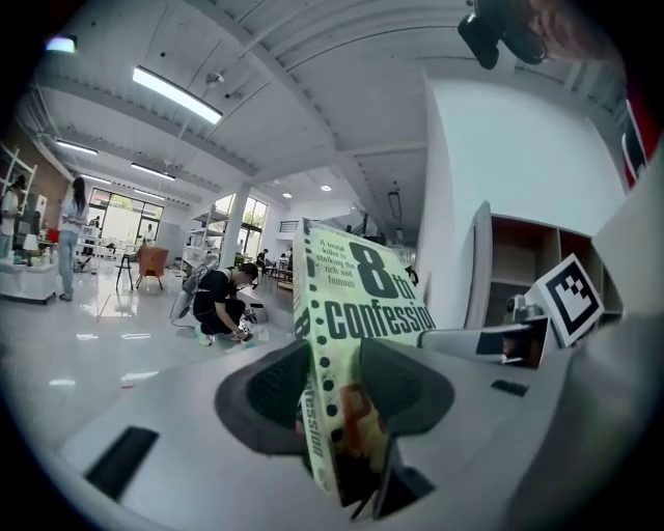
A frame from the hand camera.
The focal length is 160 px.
How far would I have to move to get from the spot at pixel (198, 244) to the spot at pixel (392, 188) in a straight line?
A: 4.4 m
B: 8.0 m
=> A
What's the depth to the spot at pixel (392, 188)?
A: 2.9 m
B: 1.7 m
=> A
closest to cam between the spot at pixel (342, 259) and the spot at pixel (455, 324)?
A: the spot at pixel (455, 324)
B: the spot at pixel (342, 259)
=> B
In terms of distance from the camera, does the spot at pixel (398, 299) exceed the spot at pixel (195, 235)?
A: No
B: Yes
=> A
The spot at pixel (276, 203) is how far from the camera?
A: 10.6 m
B: 5.2 m
=> B
